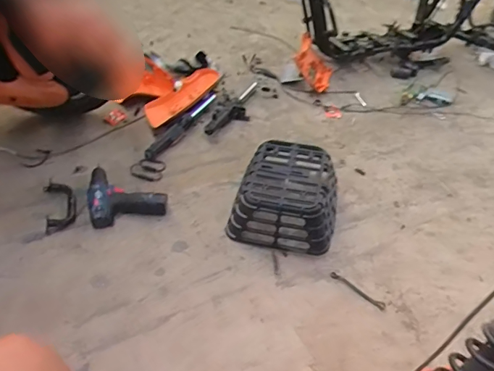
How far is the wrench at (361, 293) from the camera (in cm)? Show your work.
Edges: (331, 272), (385, 308)
Physical size across the line of sight: about 14.7 cm
Size in the image = sqrt((385 - 331)^2 + (308 - 272)^2) = 65 px
Focal length: about 430 px
Depth = focal length * physical size / size in the image = 430 * 14.7 / 65 = 97.2 cm
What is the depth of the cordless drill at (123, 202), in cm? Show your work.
Edges: (87, 196), (167, 196)
Physical size across the line of sight: about 19.8 cm
Size in the image = 167 - 87 = 80 px
Depth = focal length * physical size / size in the image = 430 * 19.8 / 80 = 106.4 cm
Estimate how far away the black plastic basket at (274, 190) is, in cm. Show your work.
Edges: (295, 143), (276, 248)
Physical size across the line of sight: about 26.7 cm
Size in the image = sqrt((295 - 276)^2 + (248 - 143)^2) = 107 px
Depth = focal length * physical size / size in the image = 430 * 26.7 / 107 = 107.3 cm
